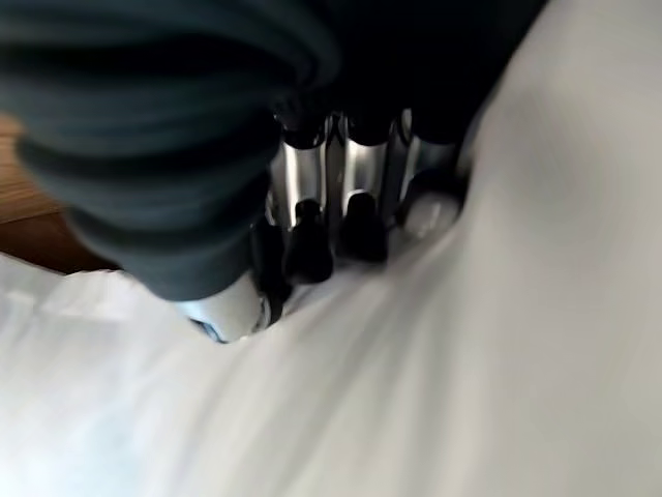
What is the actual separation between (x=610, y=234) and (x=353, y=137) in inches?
3.00

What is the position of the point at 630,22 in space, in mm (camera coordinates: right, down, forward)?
(83, -63, 84)

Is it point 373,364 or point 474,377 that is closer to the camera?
point 474,377

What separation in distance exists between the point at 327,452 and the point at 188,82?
0.452 ft

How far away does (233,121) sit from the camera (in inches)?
2.18

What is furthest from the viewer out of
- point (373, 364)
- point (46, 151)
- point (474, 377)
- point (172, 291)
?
point (373, 364)

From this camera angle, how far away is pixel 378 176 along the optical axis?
0.115 meters

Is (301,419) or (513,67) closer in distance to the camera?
(513,67)

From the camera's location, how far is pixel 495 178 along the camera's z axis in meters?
0.106

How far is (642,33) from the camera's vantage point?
0.268ft

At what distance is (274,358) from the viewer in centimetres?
16.4

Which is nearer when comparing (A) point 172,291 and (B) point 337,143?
(A) point 172,291

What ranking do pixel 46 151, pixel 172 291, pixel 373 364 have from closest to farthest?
pixel 46 151, pixel 172 291, pixel 373 364

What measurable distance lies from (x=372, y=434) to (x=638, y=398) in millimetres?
77

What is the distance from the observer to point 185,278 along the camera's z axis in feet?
0.243

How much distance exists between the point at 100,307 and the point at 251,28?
0.306 meters

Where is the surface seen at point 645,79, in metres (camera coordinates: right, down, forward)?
(0.082, -0.046, 0.080)

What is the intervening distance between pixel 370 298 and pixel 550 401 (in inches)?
2.61

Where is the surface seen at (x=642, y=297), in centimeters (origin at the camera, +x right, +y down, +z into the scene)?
(7.8, 0.8, 7.7)

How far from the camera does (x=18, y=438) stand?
27.0cm

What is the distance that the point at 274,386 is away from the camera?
0.532 ft

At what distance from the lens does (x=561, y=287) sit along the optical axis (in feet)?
0.297
